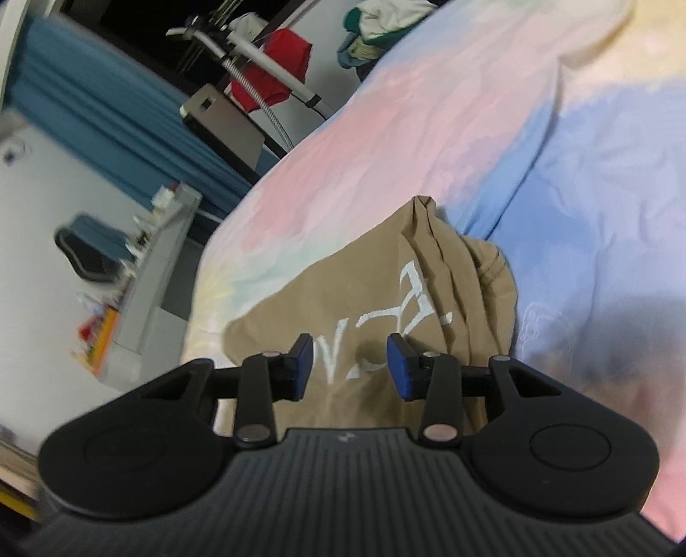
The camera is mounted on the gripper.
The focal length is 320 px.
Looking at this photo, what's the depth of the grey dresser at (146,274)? Around 122.9 centimetres.
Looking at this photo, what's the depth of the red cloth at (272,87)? Around 111.3 centimetres.
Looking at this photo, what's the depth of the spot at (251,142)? Around 112.6 centimetres.
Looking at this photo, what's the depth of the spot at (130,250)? Around 143.4 centimetres.
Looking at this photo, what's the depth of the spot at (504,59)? Around 25.4 centimetres.
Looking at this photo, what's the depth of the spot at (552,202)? Around 16.9 centimetres.
